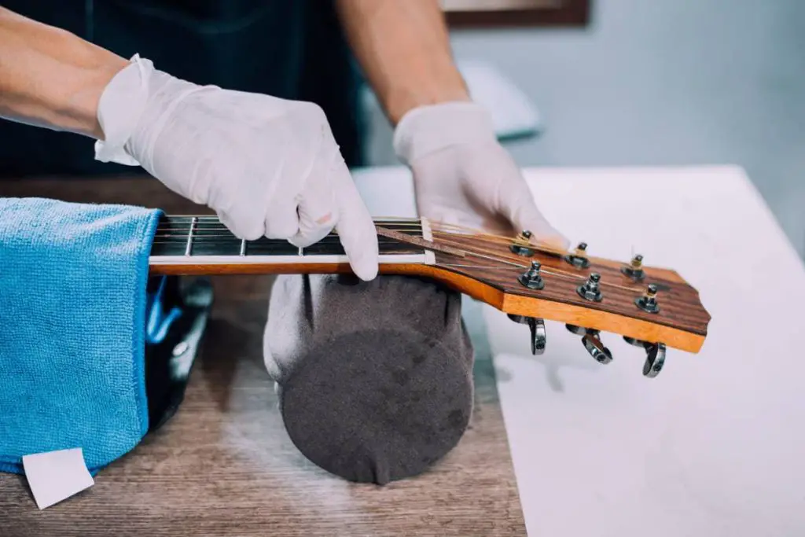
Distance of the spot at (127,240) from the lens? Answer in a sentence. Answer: The depth is 569 millimeters.
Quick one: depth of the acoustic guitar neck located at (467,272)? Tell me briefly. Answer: 587 millimeters or so.
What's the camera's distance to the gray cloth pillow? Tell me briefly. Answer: 561 millimeters from the camera.
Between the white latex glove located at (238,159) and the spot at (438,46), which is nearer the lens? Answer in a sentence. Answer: That would be the white latex glove located at (238,159).
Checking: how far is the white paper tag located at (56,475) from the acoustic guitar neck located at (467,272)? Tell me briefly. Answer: Approximately 254 millimeters.
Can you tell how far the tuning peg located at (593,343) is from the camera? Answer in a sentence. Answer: I'd estimate 582 millimeters.
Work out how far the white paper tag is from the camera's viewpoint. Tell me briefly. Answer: About 572 millimeters.
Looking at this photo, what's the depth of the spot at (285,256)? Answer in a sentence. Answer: It's 584 millimeters away.
